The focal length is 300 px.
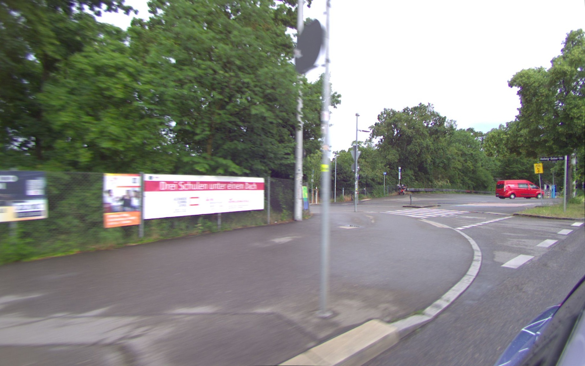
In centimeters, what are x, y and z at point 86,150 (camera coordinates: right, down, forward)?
(-517, -71, 775)

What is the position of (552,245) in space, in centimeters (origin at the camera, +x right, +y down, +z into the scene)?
(643, 156, 738)

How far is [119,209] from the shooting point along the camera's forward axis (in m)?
6.55

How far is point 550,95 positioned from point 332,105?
24.6m

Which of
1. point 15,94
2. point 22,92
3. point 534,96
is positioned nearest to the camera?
point 15,94

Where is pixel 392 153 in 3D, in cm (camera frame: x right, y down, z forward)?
(1466, -348, 4278)

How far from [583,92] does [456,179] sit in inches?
1453

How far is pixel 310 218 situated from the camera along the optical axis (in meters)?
12.6

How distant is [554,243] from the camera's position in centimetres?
774

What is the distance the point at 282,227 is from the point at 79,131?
19.0 ft

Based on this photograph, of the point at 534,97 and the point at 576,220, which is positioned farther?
the point at 534,97

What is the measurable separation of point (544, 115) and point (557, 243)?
18369mm

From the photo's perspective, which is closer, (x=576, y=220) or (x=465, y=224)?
(x=465, y=224)

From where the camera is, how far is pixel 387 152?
47.4m

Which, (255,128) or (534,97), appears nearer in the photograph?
(255,128)

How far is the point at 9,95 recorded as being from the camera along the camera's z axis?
27.3 ft

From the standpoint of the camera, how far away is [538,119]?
20989 mm

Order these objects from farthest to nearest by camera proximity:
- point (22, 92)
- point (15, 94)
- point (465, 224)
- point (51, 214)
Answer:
point (465, 224) → point (22, 92) → point (15, 94) → point (51, 214)

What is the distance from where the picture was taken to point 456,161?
55577 millimetres

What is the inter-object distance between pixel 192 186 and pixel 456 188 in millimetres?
56315

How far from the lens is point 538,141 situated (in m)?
21.7

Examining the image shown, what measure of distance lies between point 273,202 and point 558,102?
2124 centimetres

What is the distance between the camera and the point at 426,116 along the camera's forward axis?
4298 centimetres
